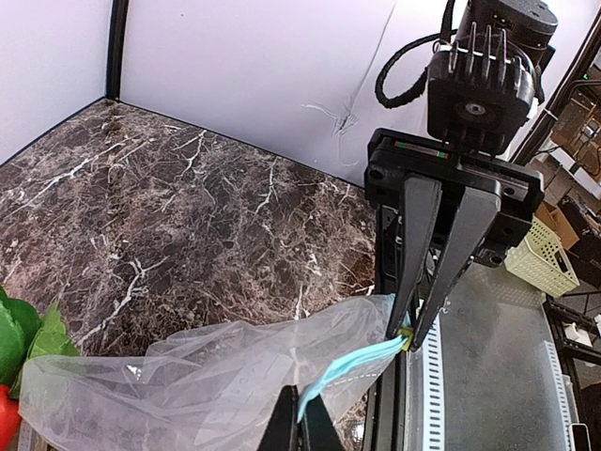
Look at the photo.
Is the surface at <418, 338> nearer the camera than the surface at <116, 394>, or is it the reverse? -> surface at <418, 338>
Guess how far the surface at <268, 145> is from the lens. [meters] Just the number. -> 0.764
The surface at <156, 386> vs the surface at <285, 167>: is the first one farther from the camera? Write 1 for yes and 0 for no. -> 0
